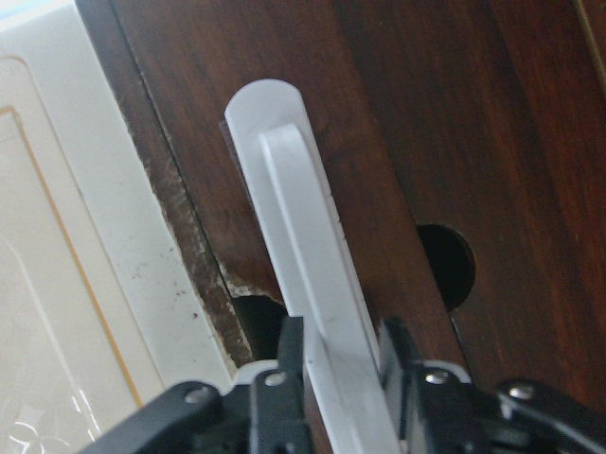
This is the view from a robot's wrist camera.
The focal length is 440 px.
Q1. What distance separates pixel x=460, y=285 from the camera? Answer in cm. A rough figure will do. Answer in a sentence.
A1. I'd estimate 19 cm.

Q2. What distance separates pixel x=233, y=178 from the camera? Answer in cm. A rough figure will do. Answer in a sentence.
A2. I'd estimate 17 cm.

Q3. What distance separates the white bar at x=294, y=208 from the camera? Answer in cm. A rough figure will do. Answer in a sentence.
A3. I'd estimate 15 cm.

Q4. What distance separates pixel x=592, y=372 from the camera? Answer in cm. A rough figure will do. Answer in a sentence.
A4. I'd estimate 19 cm.

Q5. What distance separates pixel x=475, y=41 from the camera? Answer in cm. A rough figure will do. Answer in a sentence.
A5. I'd estimate 18 cm.

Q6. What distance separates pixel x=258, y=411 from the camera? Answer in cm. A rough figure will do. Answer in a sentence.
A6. I'd estimate 9 cm.

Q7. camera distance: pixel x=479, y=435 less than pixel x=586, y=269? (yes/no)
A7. yes

